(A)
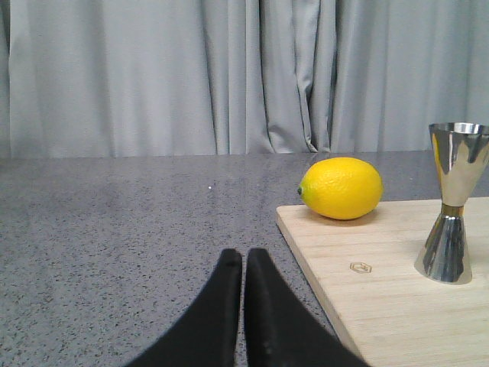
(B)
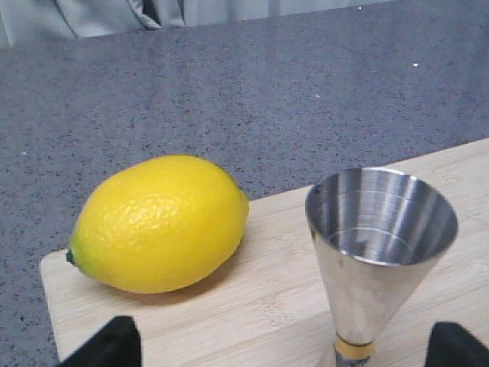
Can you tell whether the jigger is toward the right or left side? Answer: right
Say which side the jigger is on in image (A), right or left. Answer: right
